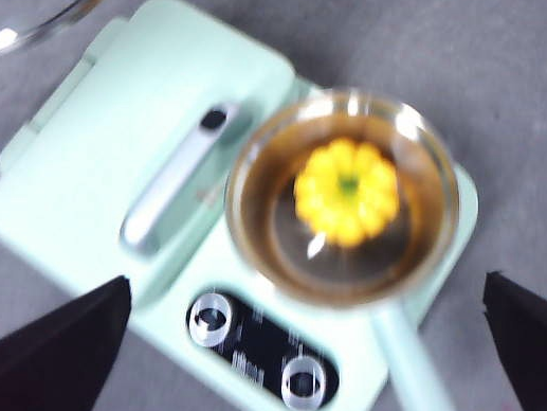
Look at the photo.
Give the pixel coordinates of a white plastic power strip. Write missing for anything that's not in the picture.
missing

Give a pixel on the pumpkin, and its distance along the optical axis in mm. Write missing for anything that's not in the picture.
<346, 191>, 350 mm

